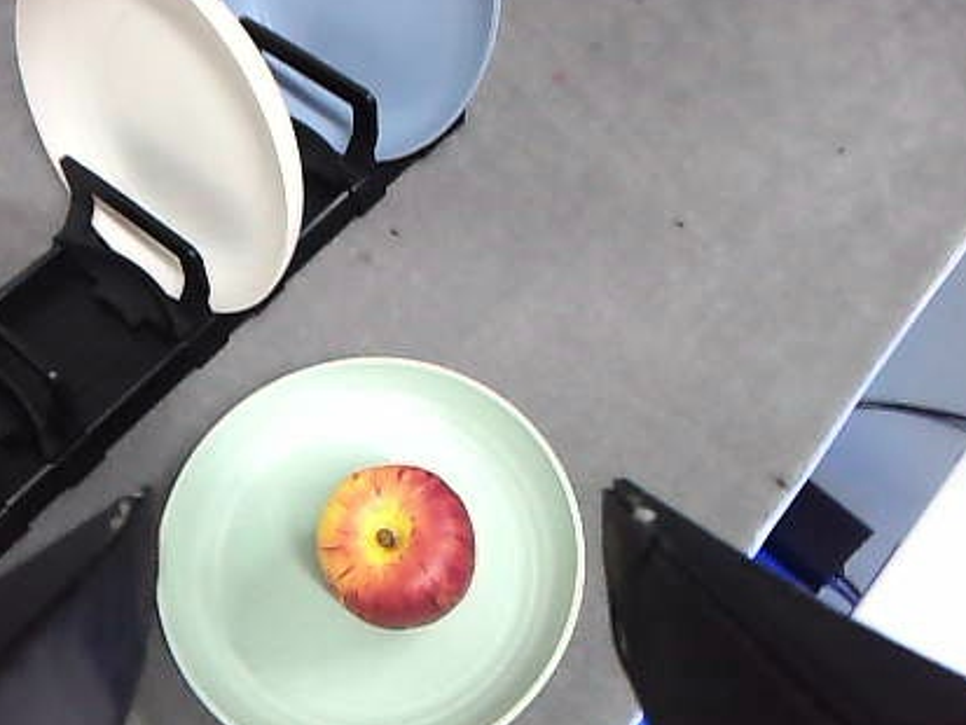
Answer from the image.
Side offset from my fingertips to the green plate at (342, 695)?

Left 1.8 cm

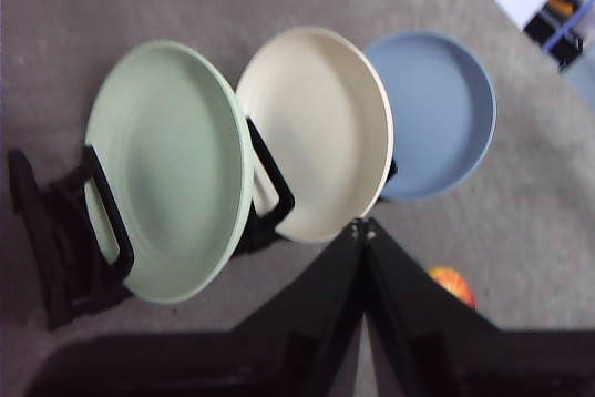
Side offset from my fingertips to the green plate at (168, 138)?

Left 15.7 cm

